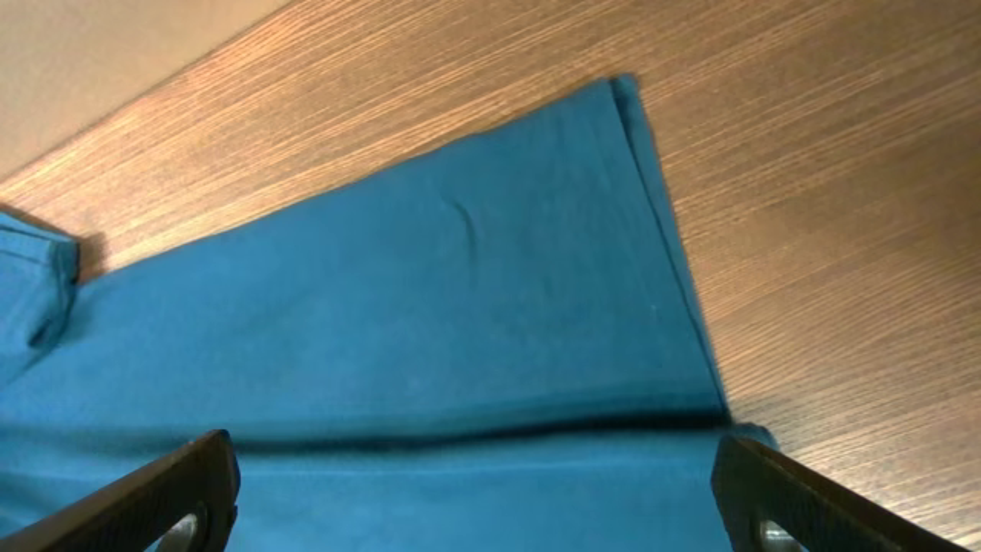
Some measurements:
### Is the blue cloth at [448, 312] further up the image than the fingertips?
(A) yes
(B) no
A

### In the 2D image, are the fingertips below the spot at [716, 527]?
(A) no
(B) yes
A

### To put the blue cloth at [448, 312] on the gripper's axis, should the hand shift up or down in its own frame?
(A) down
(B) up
A

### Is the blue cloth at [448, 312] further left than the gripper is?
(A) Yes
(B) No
A

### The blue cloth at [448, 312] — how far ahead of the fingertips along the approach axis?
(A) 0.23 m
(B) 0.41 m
A

